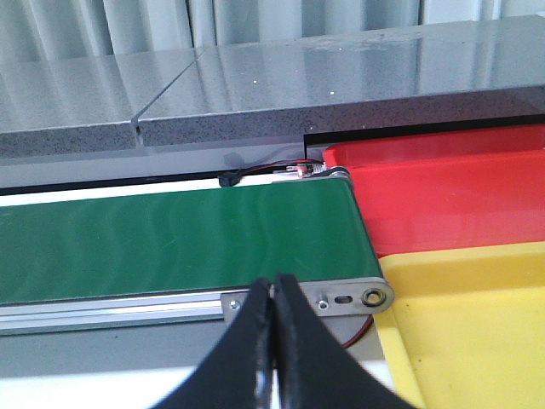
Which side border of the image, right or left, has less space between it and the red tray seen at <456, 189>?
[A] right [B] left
[A]
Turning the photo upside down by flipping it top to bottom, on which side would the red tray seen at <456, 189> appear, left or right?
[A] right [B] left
[A]
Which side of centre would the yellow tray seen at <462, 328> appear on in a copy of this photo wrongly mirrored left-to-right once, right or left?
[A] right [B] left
[B]
